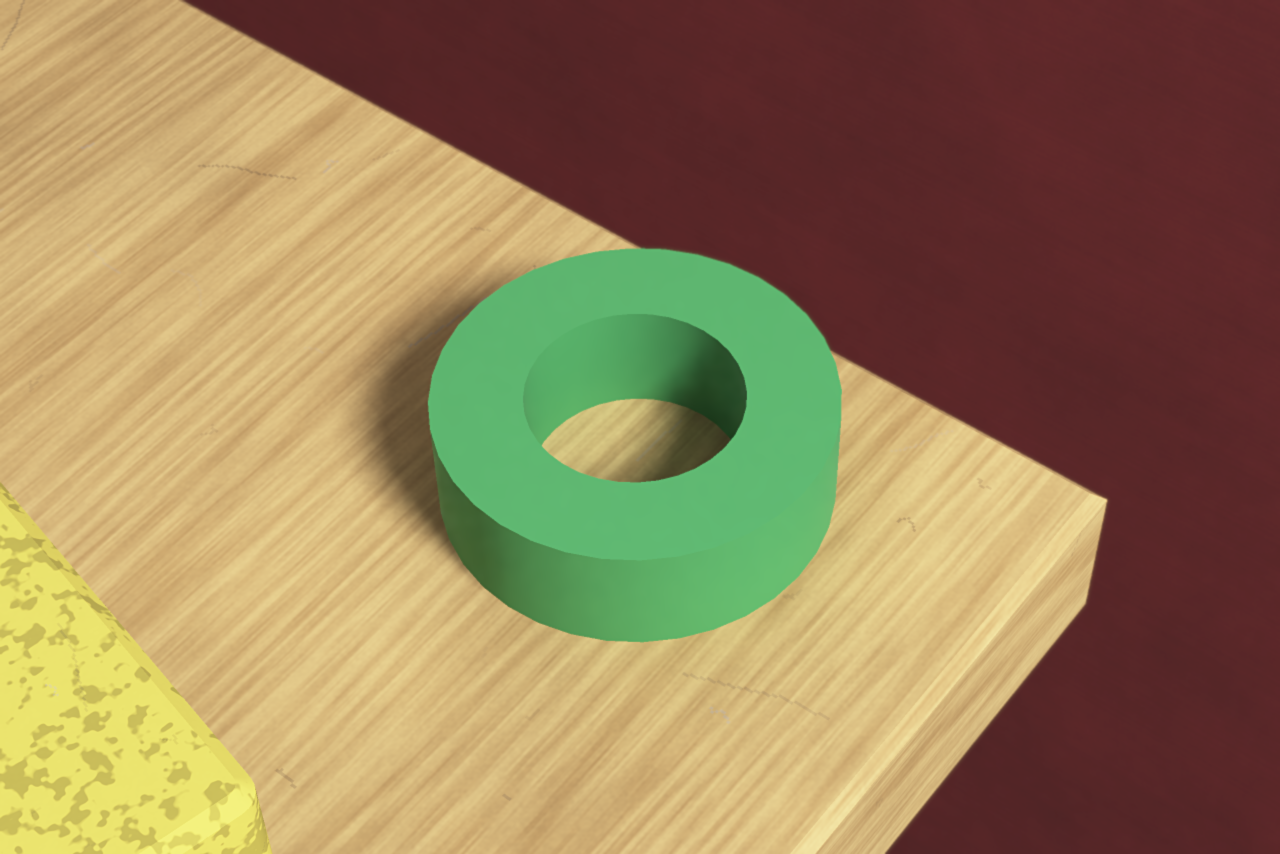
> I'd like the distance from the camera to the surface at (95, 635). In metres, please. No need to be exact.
Approximately 0.29 meters
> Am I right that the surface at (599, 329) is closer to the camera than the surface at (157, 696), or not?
Nope
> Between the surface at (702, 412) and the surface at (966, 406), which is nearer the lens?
The surface at (702, 412)
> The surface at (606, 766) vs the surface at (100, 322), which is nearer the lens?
The surface at (606, 766)
